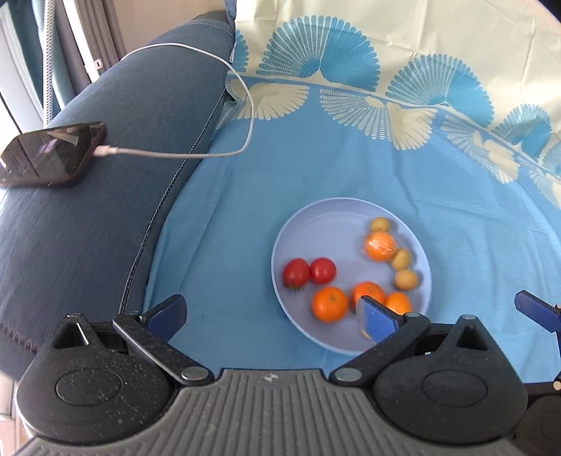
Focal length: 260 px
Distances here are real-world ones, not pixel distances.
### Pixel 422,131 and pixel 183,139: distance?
43.8 centimeters

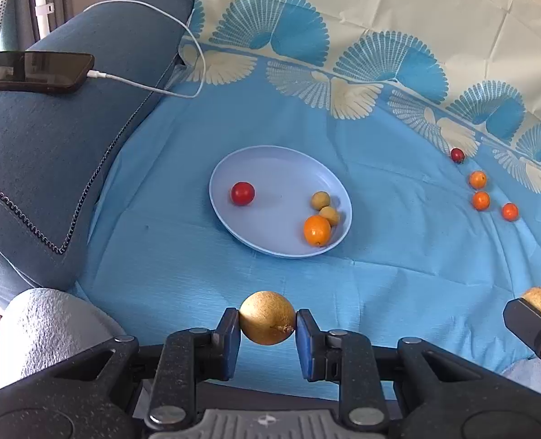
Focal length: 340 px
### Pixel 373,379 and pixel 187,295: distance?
30.2 centimeters

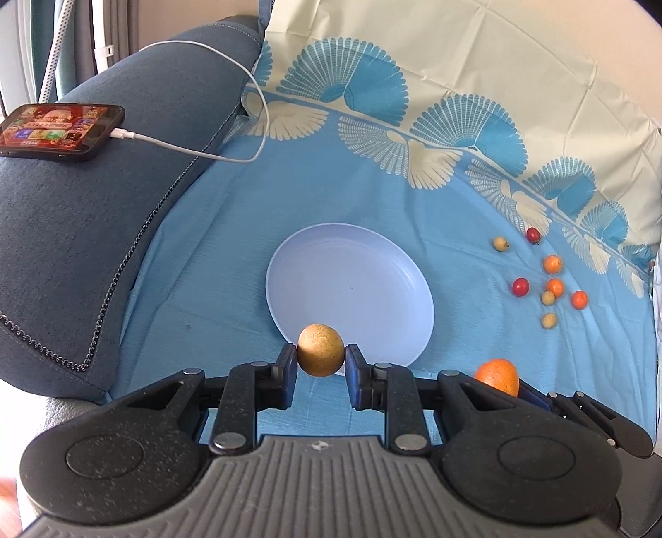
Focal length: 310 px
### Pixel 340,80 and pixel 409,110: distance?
14.7 centimeters

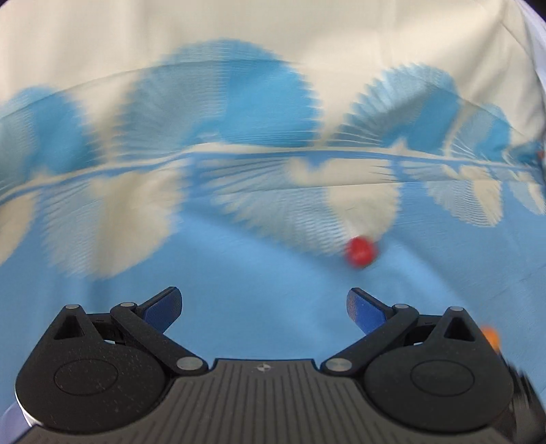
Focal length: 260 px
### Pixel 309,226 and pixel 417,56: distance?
26.4 centimeters

